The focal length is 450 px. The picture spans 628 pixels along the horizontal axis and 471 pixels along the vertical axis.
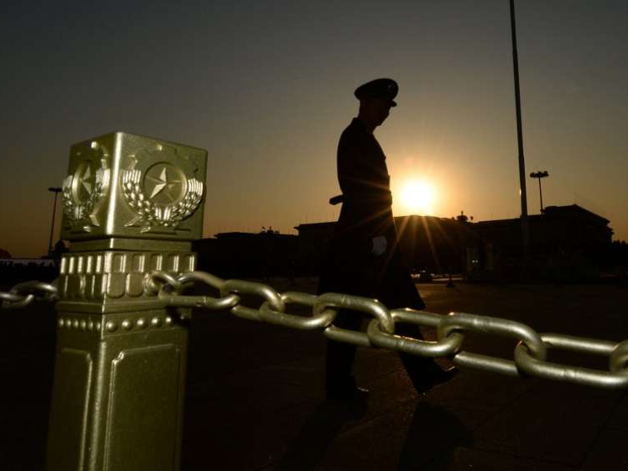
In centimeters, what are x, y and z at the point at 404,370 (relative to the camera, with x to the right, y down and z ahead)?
(67, 100, 333)

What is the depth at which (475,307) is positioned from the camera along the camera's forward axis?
8810mm

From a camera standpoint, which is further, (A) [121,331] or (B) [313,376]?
(B) [313,376]

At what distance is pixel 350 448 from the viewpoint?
187 cm

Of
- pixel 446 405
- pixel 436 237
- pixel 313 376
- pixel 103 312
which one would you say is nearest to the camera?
pixel 103 312

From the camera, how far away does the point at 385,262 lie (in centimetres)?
250

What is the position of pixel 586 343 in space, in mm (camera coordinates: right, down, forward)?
(459, 182, 753)

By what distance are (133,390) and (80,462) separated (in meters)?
0.18

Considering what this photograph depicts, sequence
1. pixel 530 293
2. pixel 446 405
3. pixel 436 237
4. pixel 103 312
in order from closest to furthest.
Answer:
pixel 103 312 → pixel 446 405 → pixel 530 293 → pixel 436 237

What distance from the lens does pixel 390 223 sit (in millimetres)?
2632

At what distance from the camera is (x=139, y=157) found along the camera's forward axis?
1.08 m

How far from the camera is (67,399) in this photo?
1.05 metres

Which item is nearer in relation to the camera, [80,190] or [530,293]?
[80,190]

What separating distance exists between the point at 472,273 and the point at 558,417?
77.6 ft

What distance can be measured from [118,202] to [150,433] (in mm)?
542

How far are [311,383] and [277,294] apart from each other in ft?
7.08

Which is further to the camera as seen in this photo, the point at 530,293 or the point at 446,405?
the point at 530,293

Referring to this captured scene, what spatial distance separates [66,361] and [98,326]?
152 mm

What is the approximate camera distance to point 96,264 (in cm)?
107

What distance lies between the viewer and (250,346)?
4558 millimetres

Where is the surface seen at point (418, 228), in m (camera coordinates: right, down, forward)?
(14.32, -1.03, 61.51)

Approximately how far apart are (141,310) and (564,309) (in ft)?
29.4

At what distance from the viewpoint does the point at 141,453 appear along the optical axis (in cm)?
102
